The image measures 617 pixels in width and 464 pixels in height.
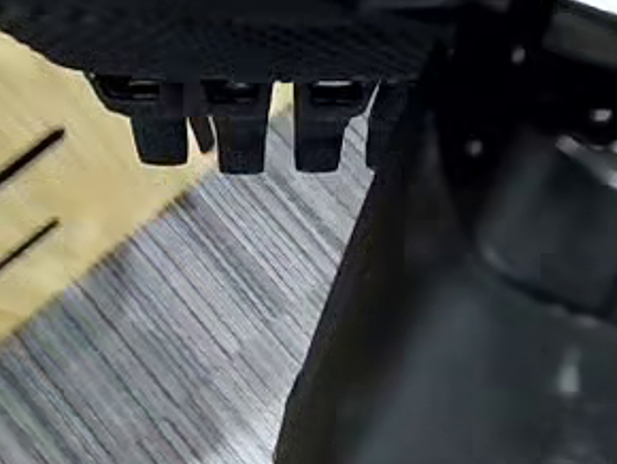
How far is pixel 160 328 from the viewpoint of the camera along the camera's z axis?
0.595 m

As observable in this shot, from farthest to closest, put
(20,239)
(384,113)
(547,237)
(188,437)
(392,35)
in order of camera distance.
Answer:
1. (188,437)
2. (20,239)
3. (384,113)
4. (392,35)
5. (547,237)

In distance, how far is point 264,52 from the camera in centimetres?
8.2

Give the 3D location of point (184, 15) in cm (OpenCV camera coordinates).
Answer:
(-1.3, -2.3, 6.9)

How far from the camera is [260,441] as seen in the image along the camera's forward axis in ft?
1.884

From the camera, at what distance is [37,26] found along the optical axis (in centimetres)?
7.5

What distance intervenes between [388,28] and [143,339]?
0.558m

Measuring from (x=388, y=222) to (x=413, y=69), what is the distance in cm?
2.9

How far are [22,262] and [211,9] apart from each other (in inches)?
16.07

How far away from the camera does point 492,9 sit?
0.061 meters

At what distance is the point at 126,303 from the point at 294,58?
1.805ft

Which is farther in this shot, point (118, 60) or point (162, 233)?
point (162, 233)

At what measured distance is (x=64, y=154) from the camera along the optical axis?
0.355m

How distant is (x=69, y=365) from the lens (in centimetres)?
58.4

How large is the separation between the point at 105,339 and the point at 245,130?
0.494m

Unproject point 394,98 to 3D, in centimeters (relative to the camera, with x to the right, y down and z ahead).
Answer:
(1.6, -2.6, 12.5)

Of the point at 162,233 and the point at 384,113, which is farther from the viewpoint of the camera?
the point at 162,233

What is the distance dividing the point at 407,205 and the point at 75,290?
0.588 m

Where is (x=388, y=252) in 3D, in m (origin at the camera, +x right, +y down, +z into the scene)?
(0.008, 0.002, 0.063)

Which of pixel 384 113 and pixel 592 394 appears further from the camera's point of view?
pixel 384 113

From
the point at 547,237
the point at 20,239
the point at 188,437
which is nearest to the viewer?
the point at 547,237

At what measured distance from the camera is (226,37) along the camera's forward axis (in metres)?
0.078

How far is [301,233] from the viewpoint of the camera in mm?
620
